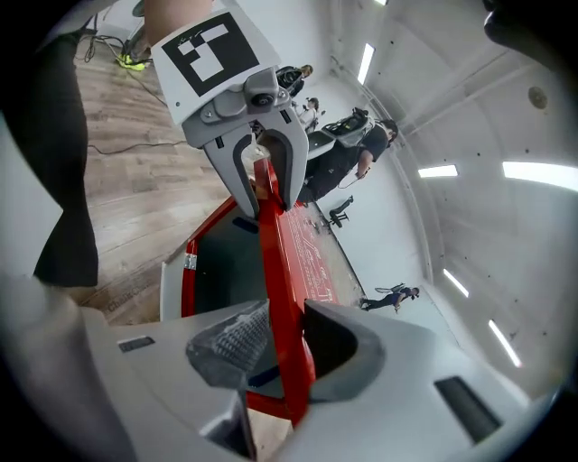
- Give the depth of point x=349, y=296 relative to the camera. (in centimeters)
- 281.8 centimeters, roughly.
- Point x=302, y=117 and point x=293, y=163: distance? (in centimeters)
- Roughly 481.3 centimeters in a straight line.
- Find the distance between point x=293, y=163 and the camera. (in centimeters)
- Depth: 13.2 centimeters.
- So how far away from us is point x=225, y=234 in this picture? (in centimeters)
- Estimated at 35.7 centimeters.
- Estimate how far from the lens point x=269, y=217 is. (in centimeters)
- 14.3 centimeters from the camera.
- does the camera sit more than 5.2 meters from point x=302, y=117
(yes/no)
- No.
